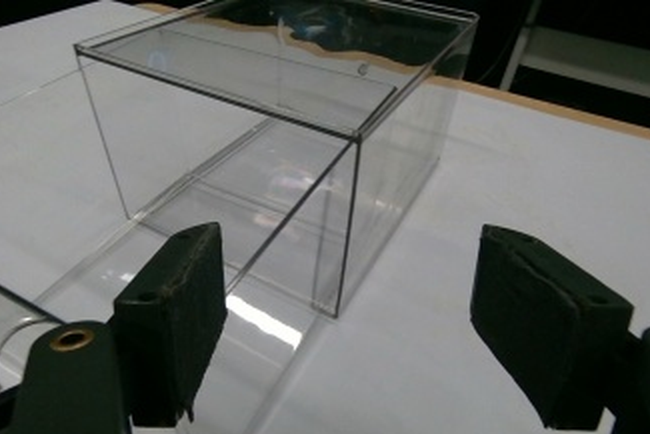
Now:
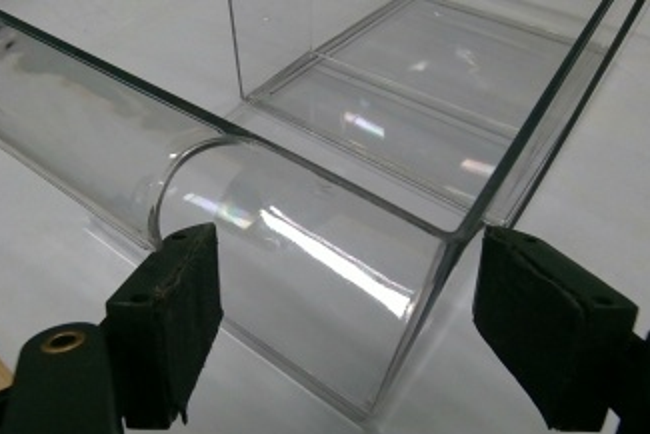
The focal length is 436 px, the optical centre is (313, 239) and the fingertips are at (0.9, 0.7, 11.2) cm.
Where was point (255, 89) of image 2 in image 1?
[139, 209]
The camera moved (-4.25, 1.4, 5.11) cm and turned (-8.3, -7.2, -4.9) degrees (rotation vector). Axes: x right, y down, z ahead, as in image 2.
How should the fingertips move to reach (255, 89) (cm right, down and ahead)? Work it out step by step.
Same point in image 1: (139, 209)
Lens distortion: small
With the camera's turn undone = (139, 209) rotated by (8.3, 7.2, 4.9) degrees = (202, 135)
Disparity in x = 202 - 255 = -53 px
Pixels from centre = 202 - 313 = -111 px
Depth = (focal length · move right - pixels from centre · move ahead) / disparity = (436 · (-4.25) - (-111) · 5.11) / (-53) = (-1853 - (-567.21)) / (-53) = -1285.79 / (-53) = 24.3 cm
Right of the camera = (x - centre x) · depth / focal length = (255 - 313) · 24.3 / 436 = -3.2 cm
Down from the camera = (y - centre y) · depth / focal length = (89 - 239) · 24.3 / 436 = -8.4 cm
Offset = (right, down, depth) - fingertips = (-3.2, -8.4, 24.3) - (0.9, 0.7, 11.2) = (-4.1, -9.1, 13.1) cm
Would the fingertips close on that exact spot? no
